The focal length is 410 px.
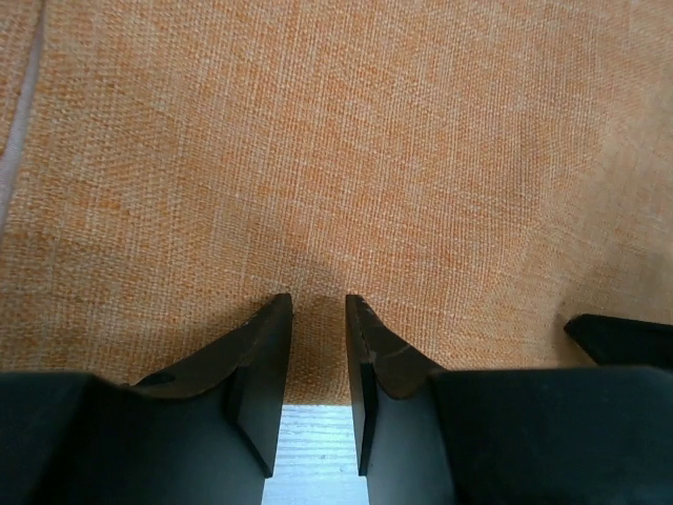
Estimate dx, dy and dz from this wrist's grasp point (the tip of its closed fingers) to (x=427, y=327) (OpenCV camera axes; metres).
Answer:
(0.040, 0.011, 0.012)

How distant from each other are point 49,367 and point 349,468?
0.116m

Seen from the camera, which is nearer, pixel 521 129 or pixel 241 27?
pixel 241 27

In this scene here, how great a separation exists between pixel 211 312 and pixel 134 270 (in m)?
0.026

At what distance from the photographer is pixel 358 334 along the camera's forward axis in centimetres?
10.5

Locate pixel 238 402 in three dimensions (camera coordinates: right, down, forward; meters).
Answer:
(-0.018, 0.026, 0.073)

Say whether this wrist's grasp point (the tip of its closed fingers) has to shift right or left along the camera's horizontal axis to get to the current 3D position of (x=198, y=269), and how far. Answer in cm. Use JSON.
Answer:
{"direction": "left", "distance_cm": 3.9}

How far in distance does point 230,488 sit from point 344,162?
113 millimetres

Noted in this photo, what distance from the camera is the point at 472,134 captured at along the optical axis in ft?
0.568

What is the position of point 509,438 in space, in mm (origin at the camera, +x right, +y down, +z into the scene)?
(13, 14, 31)

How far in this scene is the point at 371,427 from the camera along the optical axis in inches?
2.45

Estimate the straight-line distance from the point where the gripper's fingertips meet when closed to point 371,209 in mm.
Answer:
40

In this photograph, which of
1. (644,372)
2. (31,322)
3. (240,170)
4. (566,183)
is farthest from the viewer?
(566,183)

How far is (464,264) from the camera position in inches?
6.62

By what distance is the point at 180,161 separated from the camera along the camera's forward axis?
129 mm

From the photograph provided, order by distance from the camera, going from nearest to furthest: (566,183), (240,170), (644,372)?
(644,372) < (240,170) < (566,183)

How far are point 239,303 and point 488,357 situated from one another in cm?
10.8

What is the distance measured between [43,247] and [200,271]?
4.2 centimetres

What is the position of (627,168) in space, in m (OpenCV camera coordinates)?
(0.147, -0.046, 0.208)

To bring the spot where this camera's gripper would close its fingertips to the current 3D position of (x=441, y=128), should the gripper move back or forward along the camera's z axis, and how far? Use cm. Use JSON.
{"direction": "forward", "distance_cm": 1.9}

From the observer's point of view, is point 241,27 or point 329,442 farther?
point 329,442

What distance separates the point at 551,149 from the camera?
18.4 centimetres

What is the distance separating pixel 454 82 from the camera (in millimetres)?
171

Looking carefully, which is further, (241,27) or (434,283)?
(434,283)

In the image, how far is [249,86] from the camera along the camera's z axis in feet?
0.458

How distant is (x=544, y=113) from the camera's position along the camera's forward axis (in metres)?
0.183
